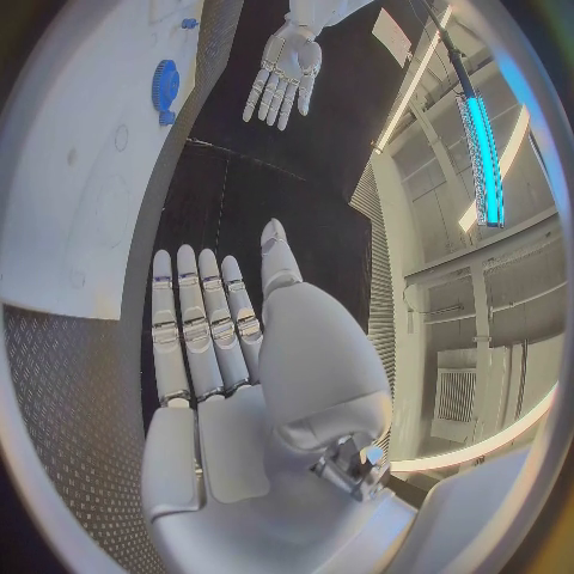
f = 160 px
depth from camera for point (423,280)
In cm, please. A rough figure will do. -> 139 centimeters.
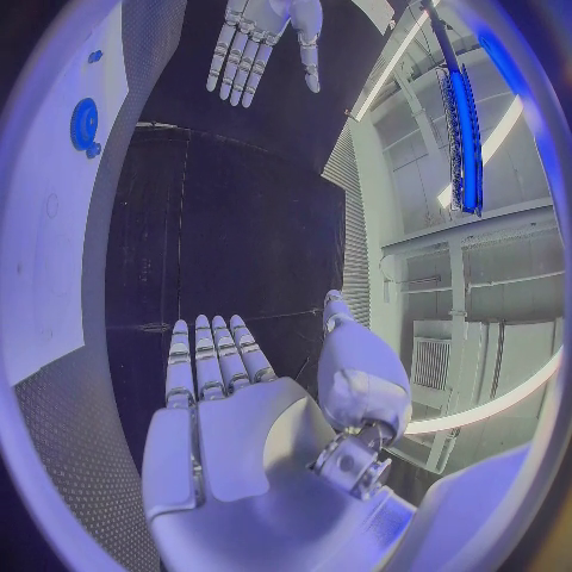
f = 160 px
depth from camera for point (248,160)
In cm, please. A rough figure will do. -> 77 centimeters.
